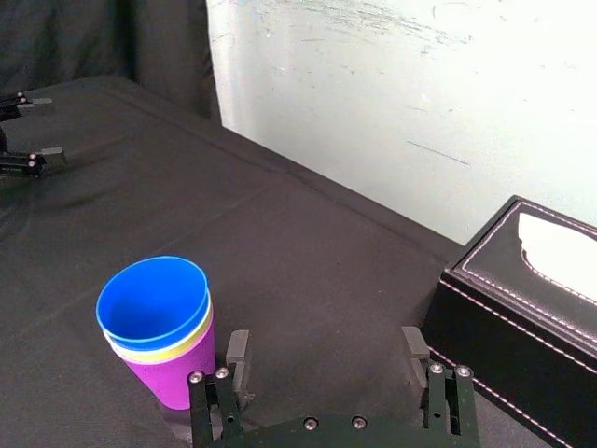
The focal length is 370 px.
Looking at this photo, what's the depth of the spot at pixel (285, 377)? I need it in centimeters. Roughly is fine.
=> It's about 29 cm away.
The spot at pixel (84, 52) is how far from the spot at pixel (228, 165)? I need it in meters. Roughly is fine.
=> Close to 0.49 m.
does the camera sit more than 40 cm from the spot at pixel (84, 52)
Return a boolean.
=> true
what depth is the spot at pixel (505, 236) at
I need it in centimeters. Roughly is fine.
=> The spot at pixel (505, 236) sits about 27 cm away.
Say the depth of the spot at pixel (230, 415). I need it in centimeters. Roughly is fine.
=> Roughly 14 cm.
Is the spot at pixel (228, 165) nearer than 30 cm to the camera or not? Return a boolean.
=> false
